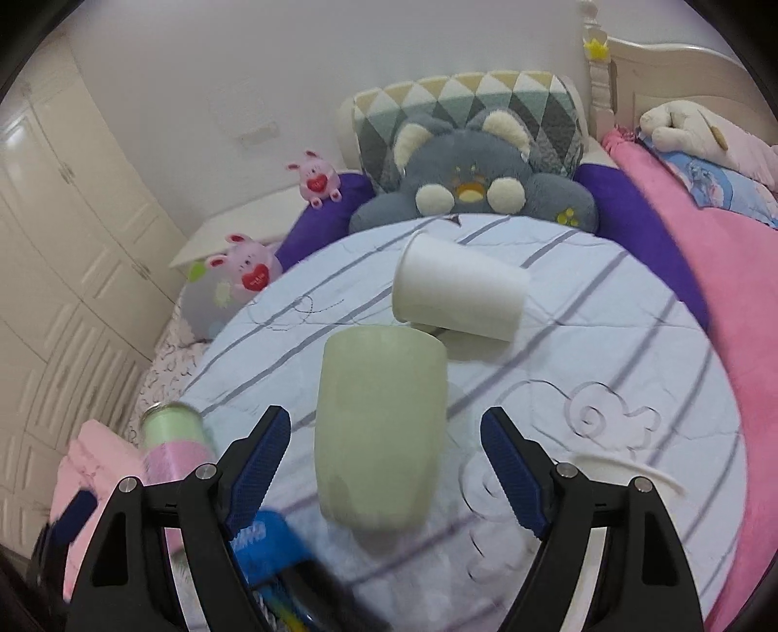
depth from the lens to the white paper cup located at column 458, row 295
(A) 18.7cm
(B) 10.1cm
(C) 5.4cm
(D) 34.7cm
(A)
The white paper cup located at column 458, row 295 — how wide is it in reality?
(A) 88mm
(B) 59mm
(B)
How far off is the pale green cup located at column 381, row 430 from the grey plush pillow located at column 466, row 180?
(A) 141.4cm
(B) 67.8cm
(B)
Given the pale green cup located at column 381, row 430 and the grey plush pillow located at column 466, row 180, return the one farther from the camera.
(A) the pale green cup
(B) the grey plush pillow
(B)
